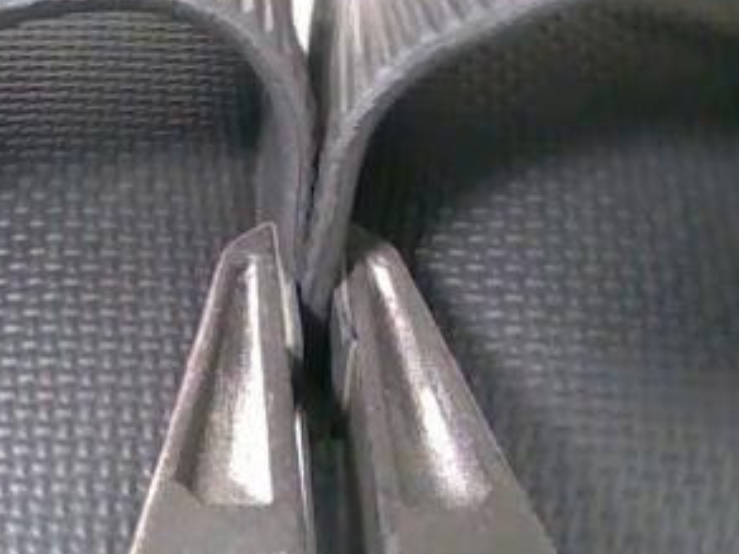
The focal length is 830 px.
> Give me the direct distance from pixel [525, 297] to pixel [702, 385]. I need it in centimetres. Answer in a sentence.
I'd say 2.1 cm.
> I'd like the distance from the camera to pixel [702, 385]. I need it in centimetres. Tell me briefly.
Around 9.5 cm.
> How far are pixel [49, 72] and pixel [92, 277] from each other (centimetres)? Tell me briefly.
Close to 3.0 cm.
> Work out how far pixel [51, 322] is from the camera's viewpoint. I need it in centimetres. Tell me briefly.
Approximately 8.9 cm.
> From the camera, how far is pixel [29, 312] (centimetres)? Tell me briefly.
9.0 cm, roughly.
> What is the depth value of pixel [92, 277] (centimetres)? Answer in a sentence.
That's 9.3 cm.
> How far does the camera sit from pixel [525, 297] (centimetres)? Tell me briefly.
Roughly 9.7 cm from the viewpoint.
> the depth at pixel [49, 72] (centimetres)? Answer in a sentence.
It's 10.3 cm away.
